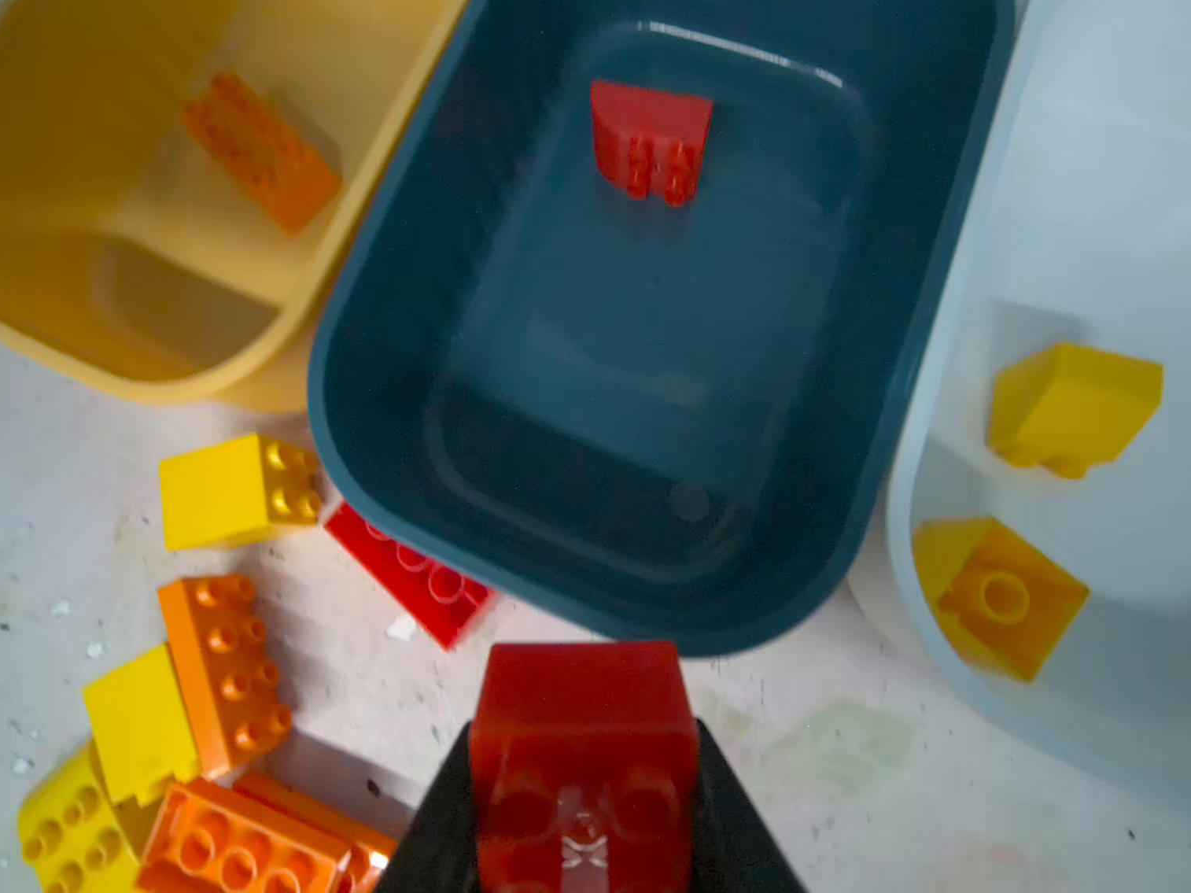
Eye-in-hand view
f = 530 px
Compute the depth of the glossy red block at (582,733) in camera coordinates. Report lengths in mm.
That's 69 millimeters.

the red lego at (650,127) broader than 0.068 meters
no

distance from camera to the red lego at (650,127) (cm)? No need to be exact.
20 centimeters or so.

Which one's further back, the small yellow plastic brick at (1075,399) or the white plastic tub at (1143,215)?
The white plastic tub is farther.

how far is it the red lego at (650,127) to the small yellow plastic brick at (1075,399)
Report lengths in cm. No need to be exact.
Looks like 17 centimeters.

